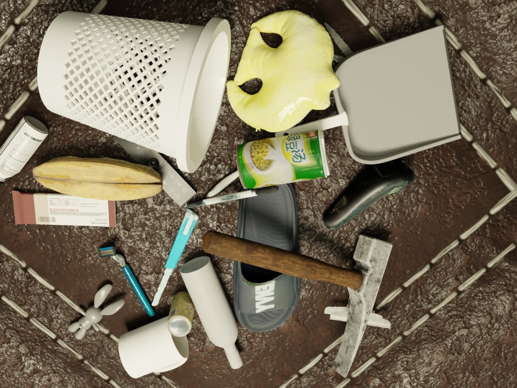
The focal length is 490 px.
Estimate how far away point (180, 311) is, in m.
0.766
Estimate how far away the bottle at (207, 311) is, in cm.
80.2
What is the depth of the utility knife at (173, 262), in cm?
79.3
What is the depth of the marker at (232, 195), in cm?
73.9
